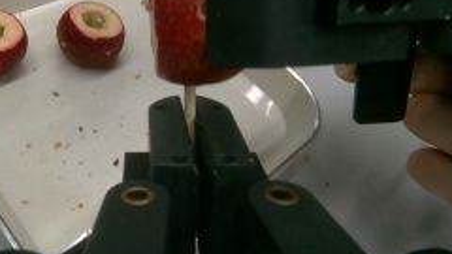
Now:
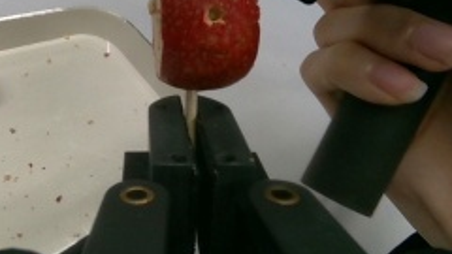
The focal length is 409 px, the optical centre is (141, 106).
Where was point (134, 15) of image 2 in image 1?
out of view
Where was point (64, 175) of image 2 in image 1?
[118, 137]
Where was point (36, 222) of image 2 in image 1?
[96, 190]
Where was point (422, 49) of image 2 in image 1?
out of view
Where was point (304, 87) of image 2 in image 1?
hidden
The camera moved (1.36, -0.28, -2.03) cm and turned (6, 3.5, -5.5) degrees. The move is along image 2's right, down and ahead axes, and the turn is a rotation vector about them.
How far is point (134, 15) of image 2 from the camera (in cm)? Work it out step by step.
In image 1: out of view, so can't triangulate
Depth: about 30.6 cm
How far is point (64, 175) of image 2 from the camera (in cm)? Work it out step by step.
In image 1: (118, 137)
Lens distortion: small
With the camera's turn undone = (118, 137) rotated by (-6, -3.5, 5.5) degrees = (87, 177)
Parallax in x = 87 - 64 = 23 px
Pixels from centre = 87 - 141 = -54 px
Depth = (focal length * move right - pixels from centre * move ahead) / parallax = (409 * 1.36 - (-54) * (-2.03)) / 23 = (556.24 - 109.62) / 23 = 446.62 / 23 = 19.4 cm
